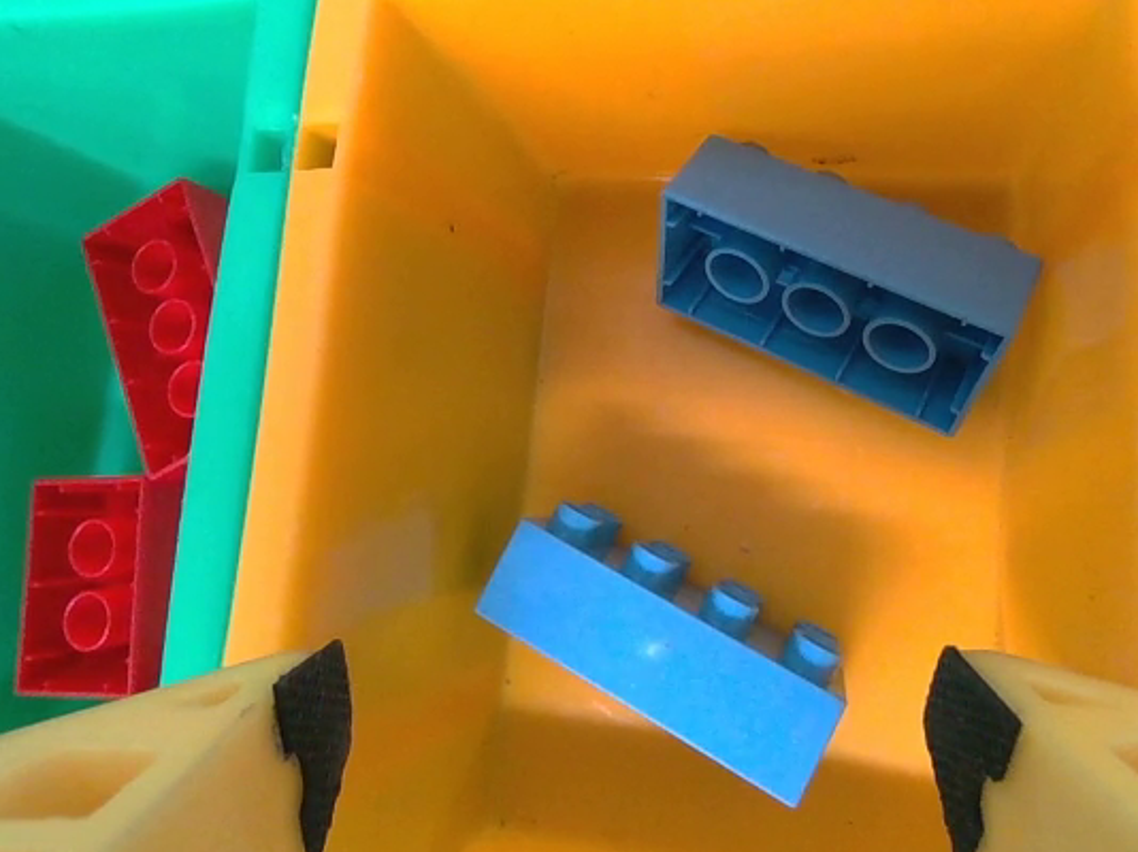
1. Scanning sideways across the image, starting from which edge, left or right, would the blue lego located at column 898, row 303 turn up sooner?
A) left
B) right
B
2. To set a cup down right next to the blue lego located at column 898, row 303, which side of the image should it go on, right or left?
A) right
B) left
A
